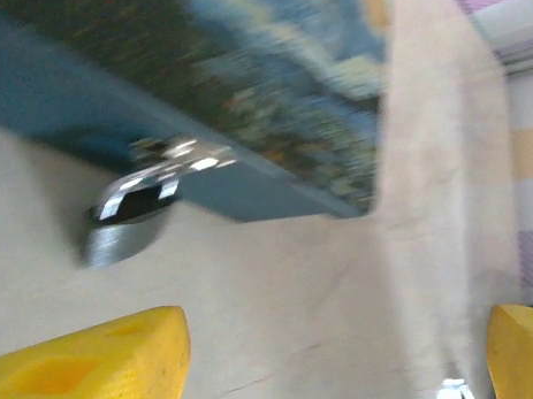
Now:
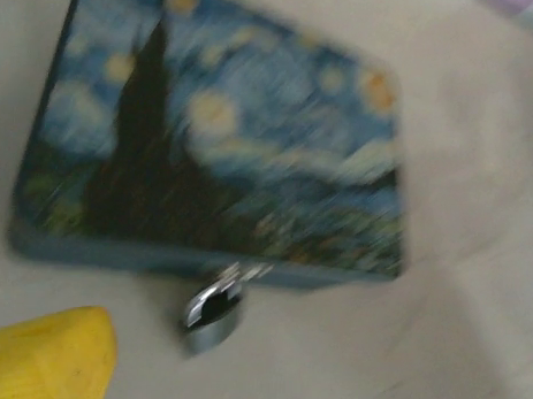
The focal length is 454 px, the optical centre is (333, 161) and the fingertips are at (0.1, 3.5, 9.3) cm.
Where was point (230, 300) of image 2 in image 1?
[160, 200]
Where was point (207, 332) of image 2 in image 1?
[117, 238]
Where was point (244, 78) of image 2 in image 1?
out of view
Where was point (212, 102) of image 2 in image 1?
out of view
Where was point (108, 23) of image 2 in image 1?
out of view
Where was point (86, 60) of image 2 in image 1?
out of view
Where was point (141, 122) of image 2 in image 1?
out of view
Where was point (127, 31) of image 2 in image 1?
out of view
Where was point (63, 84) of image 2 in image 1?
out of view
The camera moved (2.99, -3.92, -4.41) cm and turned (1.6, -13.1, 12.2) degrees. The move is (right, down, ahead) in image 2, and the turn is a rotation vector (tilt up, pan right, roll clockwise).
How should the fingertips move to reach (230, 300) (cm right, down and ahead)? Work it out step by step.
Match in image 1: (160, 200)
Lens distortion: small
Without the rotation = (160, 200) rotated by (-1.6, 13.1, -12.2) degrees = (283, 233)
Disparity in y = 233 - 300 = -67 px
Pixels from centre = 233 - 161 = 72 px
Depth = (focal length * move down - pixels from centre * move ahead) / disparity = (454 * (-3.92) - 72 * (-4.41)) / (-67) = (-1779.68 - (-317.52)) / (-67) = -1462.16 / (-67) = 21.8 cm
Right of the camera = (x - centre x) * depth / focal length = (230 - 333) * 21.8 / 454 = -4.9 cm
Down from the camera = (y - centre y) * depth / focal length = (300 - 161) * 21.8 / 454 = 6.7 cm
From the fingertips = (right, down, depth) - fingertips = (-4.9, 6.7, 21.8) - (0.1, 3.5, 9.3) = (-5.0, 3.2, 12.5) cm
Would the fingertips close on that exact spot? no
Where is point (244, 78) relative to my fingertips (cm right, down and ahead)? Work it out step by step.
Match in image 1: out of view, so can't triangulate
Estimated depth ~ 20.7 cm
Right of the camera = (x - centre x) * depth / focal length = (244 - 333) * 20.7 / 454 = -4.1 cm
Down from the camera = (y - centre y) * depth / focal length = (78 - 161) * 20.7 / 454 = -3.8 cm
From the fingertips = (right, down, depth) - fingertips = (-4.1, -3.8, 20.7) - (0.1, 3.5, 9.3) = (-4.2, -7.3, 11.4) cm
Would the fingertips close on that exact spot? no
